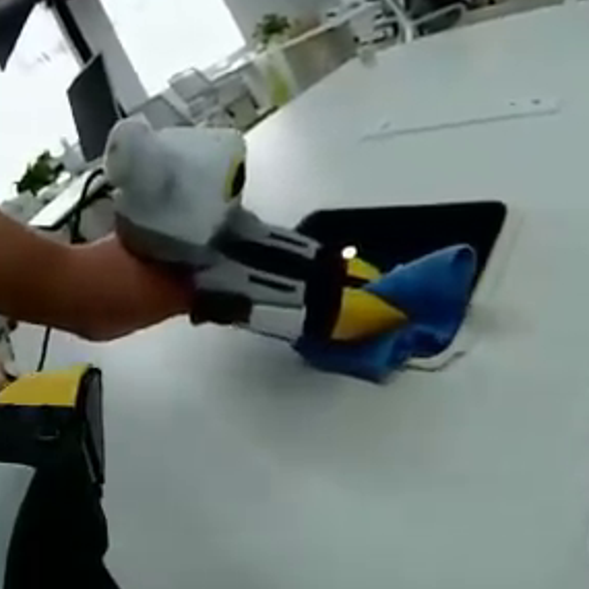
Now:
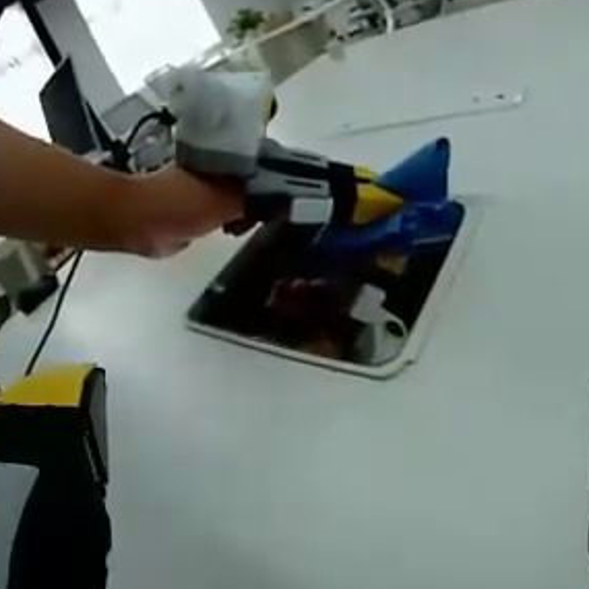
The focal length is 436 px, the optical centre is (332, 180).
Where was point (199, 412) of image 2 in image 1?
[239, 405]
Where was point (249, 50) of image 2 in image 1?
[274, 55]
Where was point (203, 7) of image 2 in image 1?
[228, 10]
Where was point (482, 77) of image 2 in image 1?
[517, 82]
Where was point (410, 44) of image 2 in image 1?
[439, 51]
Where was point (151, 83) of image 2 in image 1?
[175, 85]
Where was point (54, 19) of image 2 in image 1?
[84, 17]
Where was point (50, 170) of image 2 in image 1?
moved
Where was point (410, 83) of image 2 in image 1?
[444, 87]
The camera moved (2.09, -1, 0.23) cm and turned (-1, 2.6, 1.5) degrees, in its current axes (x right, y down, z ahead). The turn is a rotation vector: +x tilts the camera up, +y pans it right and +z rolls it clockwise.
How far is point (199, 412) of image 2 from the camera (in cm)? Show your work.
Same point in image 1: (239, 405)
Lens distortion: too large to triangulate
Depth ≈ 26.3 cm
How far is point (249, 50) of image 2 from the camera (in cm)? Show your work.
Same point in image 1: (274, 55)
Lens distortion: too large to triangulate
Depth ≈ 395.4 cm
